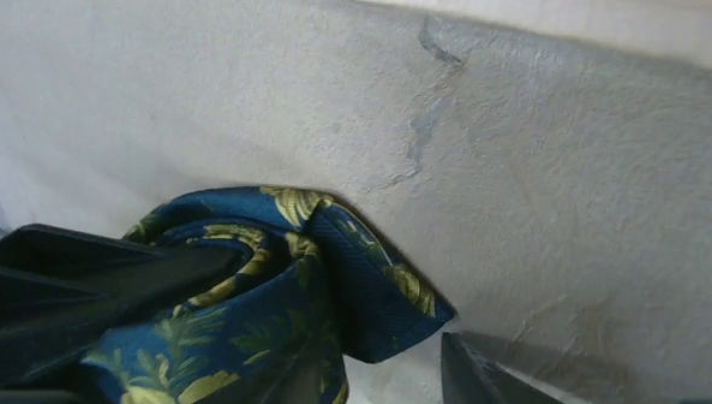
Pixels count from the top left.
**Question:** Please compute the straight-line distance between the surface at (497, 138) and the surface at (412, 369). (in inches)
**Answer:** 3.7 inches

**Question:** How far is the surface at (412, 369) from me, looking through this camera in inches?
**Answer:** 6.9 inches

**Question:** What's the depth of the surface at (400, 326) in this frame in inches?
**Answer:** 6.1 inches

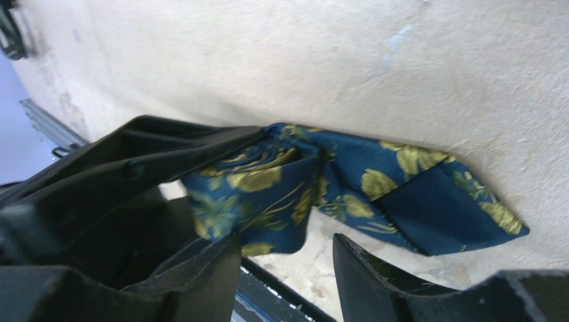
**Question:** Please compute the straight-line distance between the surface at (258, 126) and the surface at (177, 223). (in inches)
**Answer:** 3.0 inches

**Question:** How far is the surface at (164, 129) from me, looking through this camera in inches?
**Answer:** 7.0 inches

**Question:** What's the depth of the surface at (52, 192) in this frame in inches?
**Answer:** 4.2 inches

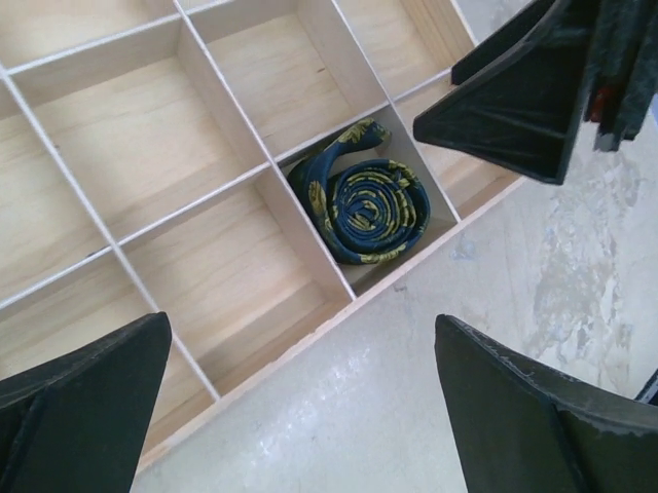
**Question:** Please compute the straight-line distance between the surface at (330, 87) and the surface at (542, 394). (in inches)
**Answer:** 13.1 inches

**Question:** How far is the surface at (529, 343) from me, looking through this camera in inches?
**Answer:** 16.8 inches

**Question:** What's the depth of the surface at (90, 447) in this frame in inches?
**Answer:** 3.8 inches

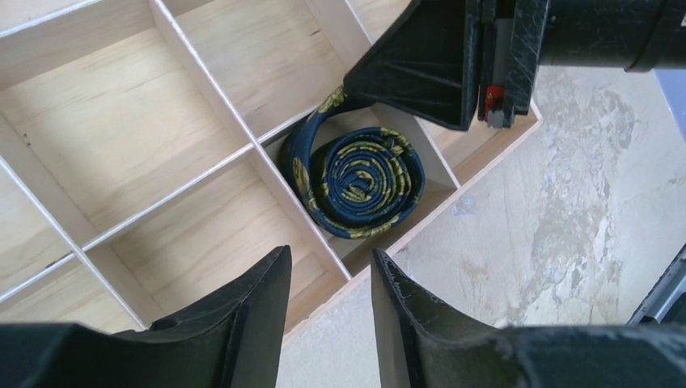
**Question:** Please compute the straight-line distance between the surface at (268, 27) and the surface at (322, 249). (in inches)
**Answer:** 6.8 inches

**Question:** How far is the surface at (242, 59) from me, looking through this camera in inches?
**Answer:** 10.2 inches

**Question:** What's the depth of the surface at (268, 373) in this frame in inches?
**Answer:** 4.0 inches

